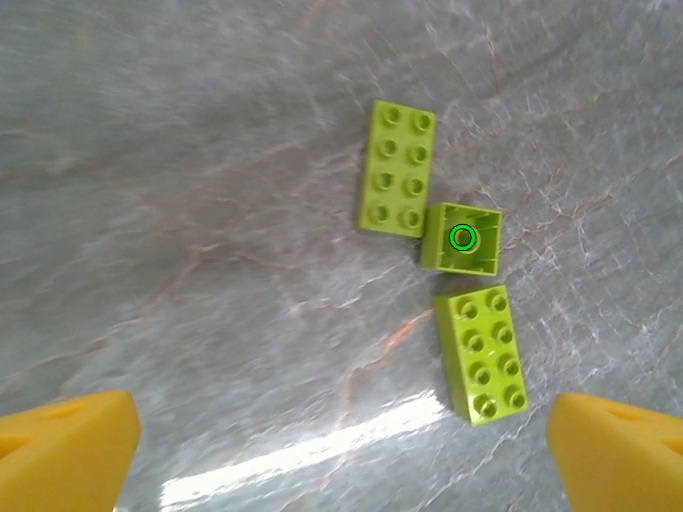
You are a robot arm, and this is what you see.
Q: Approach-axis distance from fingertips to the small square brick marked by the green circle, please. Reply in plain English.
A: Approx. 4.7 inches.
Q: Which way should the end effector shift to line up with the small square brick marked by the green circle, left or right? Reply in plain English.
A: Confirmed: right.
